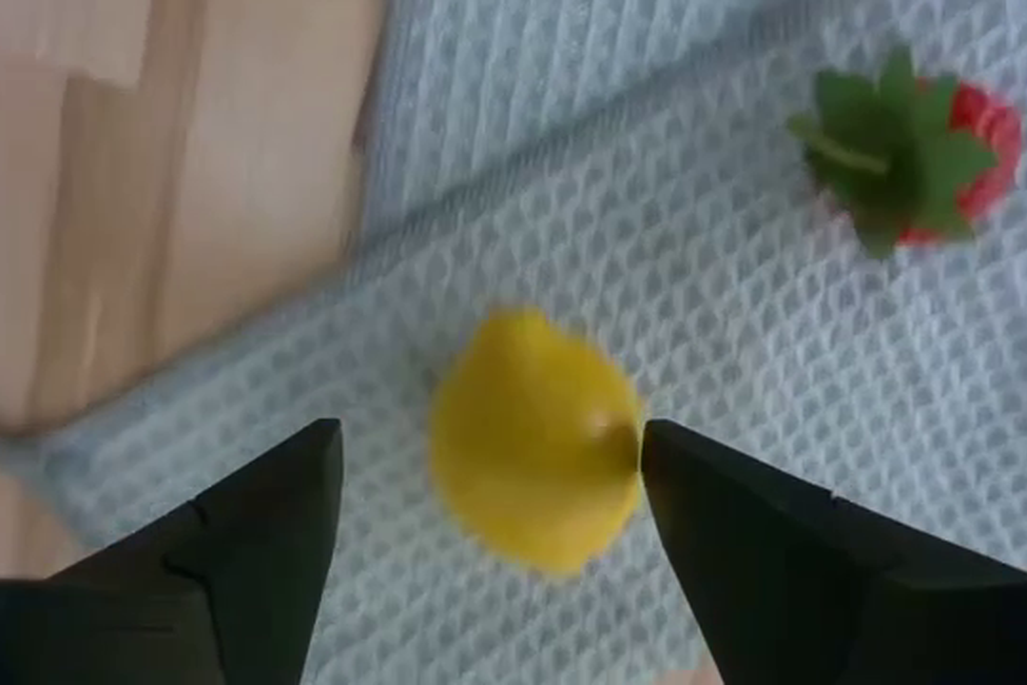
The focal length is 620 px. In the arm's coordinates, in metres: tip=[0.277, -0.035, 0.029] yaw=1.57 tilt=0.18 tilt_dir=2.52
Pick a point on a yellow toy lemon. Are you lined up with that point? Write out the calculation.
Yellow toy lemon: at (535, 442)
Going straight down, the gripper lands at: (496, 421)
Error right in the image: about 0.007 m
Error up in the image: about -0.003 m
Image right, in the arm's axes = (cos(yaw), sin(yaw)) = (cos(1.57), sin(1.57)) = (0.001, 1.000)
Image up, in the arm's axes = (-sin(yaw), cos(yaw)) = (-1.000, 0.001)
Move = error right * image right + error up * image up = 0.007 * (0.001, 1.000) + (-0.003) * (-1.000, 0.001) = (0.003, 0.007) m
Target = tip + move = (0.277, -0.035) + (0.003, 0.007) = (0.280, -0.028) m
Length of the move = sqrt(0.003^2 + 0.007^2) = 0.008 m
Lined up (within 0.02 m)? 0.008 < 0.02, so yes
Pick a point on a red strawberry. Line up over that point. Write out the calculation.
Red strawberry: at (906, 137)
Going straight down, the gripper lands at: (496, 421)
Error right in the image: about 0.089 m
Error up in the image: about 0.056 m
Image right, in the arm's axes = (cos(yaw), sin(yaw)) = (cos(1.57), sin(1.57)) = (0.001, 1.000)
Image up, in the arm's axes = (-sin(yaw), cos(yaw)) = (-1.000, 0.001)
Move = error right * image right + error up * image up = 0.089 * (0.001, 1.000) + 0.056 * (-1.000, 0.001) = (-0.056, 0.089) m
Target = tip + move = (0.277, -0.035) + (-0.056, 0.089) = (0.221, 0.054) m
Length of the move = sqrt((-0.056)^2 + 0.089^2) = 0.105 m
Lined up before moving (within 0.02 m)? 0.105 >= 0.02, so no
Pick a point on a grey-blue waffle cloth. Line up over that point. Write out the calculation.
Grey-blue waffle cloth: at (759, 324)
Going straight down, the gripper lands at: (496, 421)
Error right in the image: about 0.077 m
Error up in the image: about 0.011 m
Image right, in the arm's axes = (cos(yaw), sin(yaw)) = (cos(1.57), sin(1.57)) = (0.001, 1.000)
Image up, in the arm's axes = (-sin(yaw), cos(yaw)) = (-1.000, 0.001)
Move = error right * image right + error up * image up = 0.077 * (0.001, 1.000) + 0.011 * (-1.000, 0.001) = (-0.011, 0.077) m
Target = tip + move = (0.277, -0.035) + (-0.011, 0.077) = (0.266, 0.042) m
Length of the move = sqrt((-0.011)^2 + 0.077^2) = 0.078 m
Lined up before moving (within 0.02 m)? 0.078 >= 0.02, so no
